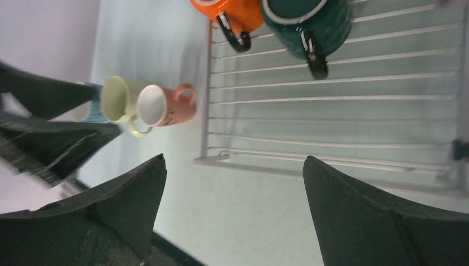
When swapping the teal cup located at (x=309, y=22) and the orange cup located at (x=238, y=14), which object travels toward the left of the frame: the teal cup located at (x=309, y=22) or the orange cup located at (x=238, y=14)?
the teal cup
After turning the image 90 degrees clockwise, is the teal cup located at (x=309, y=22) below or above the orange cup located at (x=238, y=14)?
below
